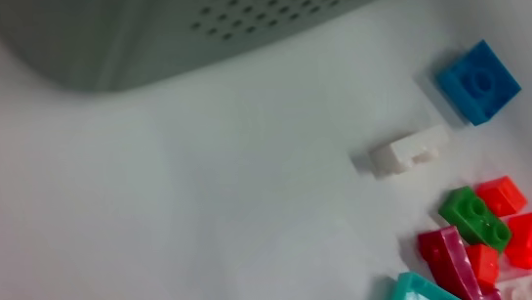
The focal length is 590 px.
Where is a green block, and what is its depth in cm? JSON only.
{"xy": [464, 209], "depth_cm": 27.1}
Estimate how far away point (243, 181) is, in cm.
24.8
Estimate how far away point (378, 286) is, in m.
0.254
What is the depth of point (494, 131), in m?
0.301
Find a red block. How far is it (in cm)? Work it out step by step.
Position in the image: (500, 193)
Endpoints: (488, 206), (514, 185)
Size in pixels = √((514 − 488)² + (206 − 185)²) = 33 px
Actual size ≈ 1.5 cm
Distance from the camera = focal length × actual size ÷ size in pixels = 590 × 1.5 ÷ 33 = 26.8 cm
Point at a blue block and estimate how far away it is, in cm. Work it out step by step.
Position in the image: (476, 82)
Endpoints: (459, 59), (498, 109)
Size in pixels = √((498 − 459)² + (109 − 59)²) = 63 px
Actual size ≈ 3.1 cm
Distance from the camera = focal length × actual size ÷ size in pixels = 590 × 3.1 ÷ 63 = 29.0 cm
